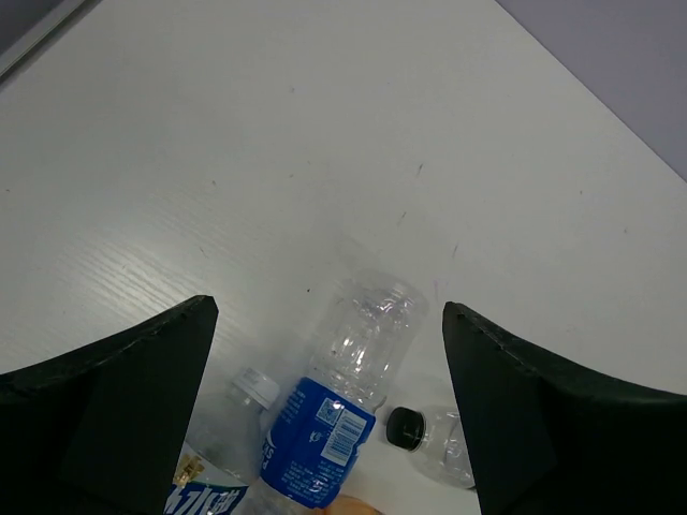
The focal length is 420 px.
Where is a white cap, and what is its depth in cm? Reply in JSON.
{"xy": [251, 381], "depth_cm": 27.6}
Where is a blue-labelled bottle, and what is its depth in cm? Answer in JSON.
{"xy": [313, 440], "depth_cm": 27.0}
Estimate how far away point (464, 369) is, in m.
0.122
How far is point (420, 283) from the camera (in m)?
0.390
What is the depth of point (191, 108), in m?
0.338
